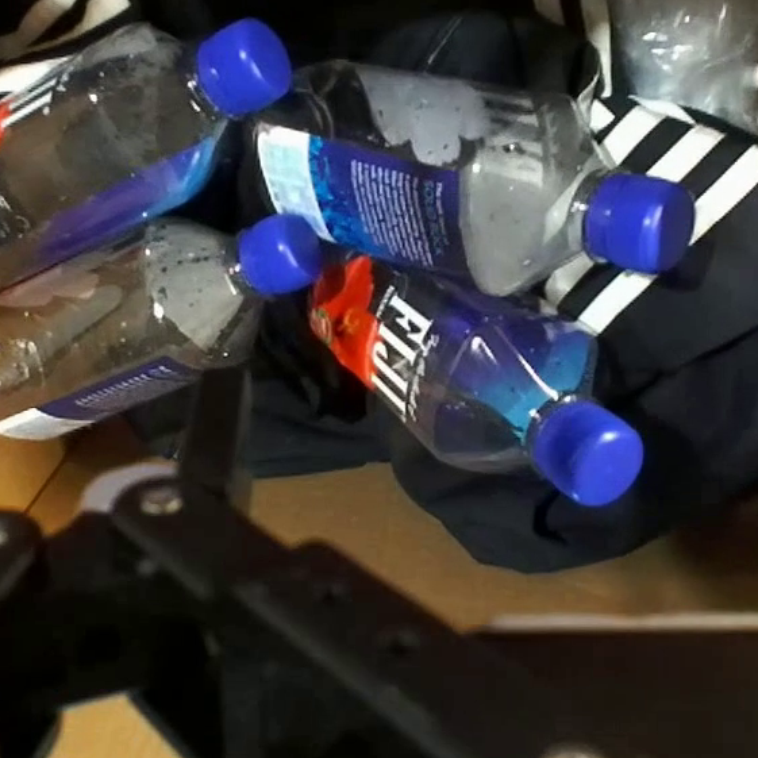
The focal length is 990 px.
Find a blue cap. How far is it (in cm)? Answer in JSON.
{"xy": [241, 56], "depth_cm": 34.7}
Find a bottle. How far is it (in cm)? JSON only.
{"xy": [79, 160], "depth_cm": 36.9}
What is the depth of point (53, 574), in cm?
11.0
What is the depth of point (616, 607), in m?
0.420
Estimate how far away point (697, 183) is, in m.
0.350
